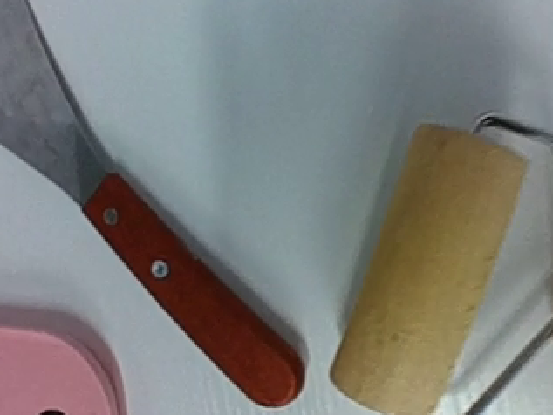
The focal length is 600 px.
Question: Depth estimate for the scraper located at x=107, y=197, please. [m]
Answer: 0.24

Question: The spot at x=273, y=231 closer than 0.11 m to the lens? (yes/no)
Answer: No

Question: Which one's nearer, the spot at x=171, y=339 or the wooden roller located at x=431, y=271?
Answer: wooden roller located at x=431, y=271

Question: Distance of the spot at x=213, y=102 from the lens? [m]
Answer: 0.24

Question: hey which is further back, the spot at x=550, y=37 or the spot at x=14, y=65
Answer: spot at x=14, y=65

